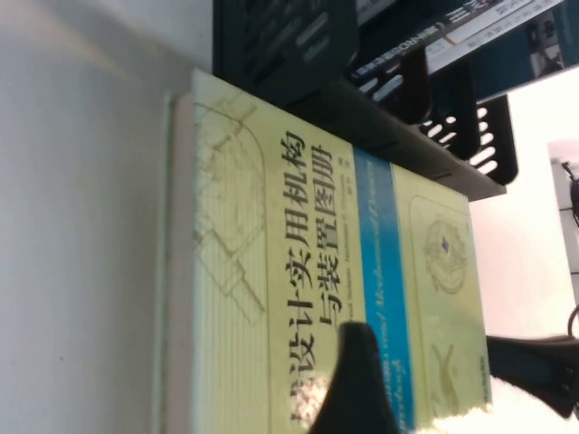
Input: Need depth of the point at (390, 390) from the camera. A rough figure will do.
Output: ~3 inches
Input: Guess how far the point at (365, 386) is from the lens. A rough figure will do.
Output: ~3 inches
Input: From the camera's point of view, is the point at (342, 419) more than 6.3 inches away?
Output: No
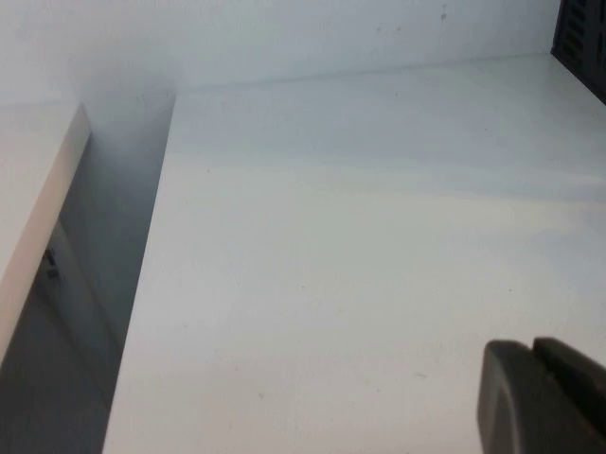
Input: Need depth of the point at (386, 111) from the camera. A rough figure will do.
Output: ~21 inches
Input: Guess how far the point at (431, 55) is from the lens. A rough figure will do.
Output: ~23 inches
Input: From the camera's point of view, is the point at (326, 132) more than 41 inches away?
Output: No
